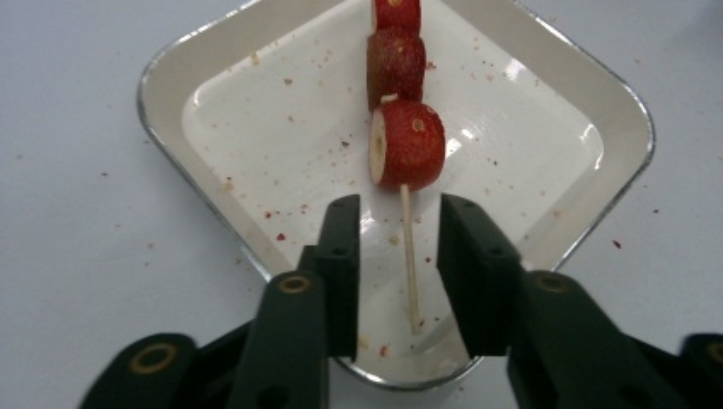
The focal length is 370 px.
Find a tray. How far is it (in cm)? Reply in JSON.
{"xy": [251, 94], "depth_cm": 15.0}
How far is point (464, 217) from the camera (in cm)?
8.5
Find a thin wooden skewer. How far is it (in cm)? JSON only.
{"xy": [403, 188], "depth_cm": 10.3}
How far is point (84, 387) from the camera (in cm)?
10.9
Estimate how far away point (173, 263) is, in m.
0.125
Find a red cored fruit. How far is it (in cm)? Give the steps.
Position in the image: (394, 46)
Edge pixels: (367, 69), (423, 69)
Apparent size = 423 − 367 = 56 px
Real size ≈ 2.1 cm
Depth = focal length × real size ÷ apparent size = 370 × 2.1 ÷ 56 = 13.9 cm
